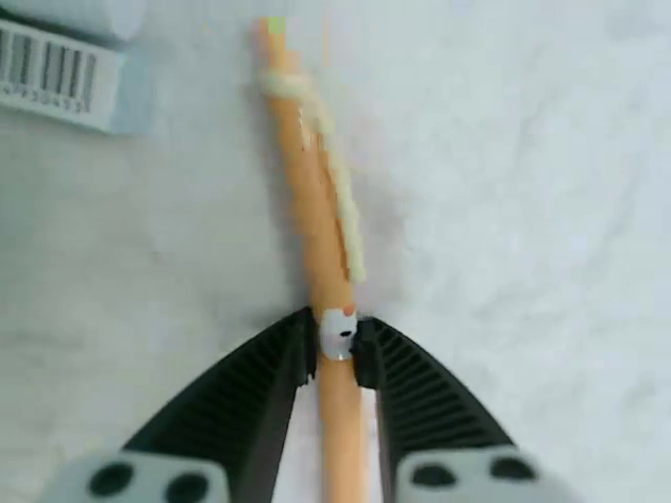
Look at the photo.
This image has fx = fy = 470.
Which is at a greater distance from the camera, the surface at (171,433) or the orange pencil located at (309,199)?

orange pencil located at (309,199)

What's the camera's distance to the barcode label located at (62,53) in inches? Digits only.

4.0

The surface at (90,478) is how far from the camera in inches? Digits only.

2.8

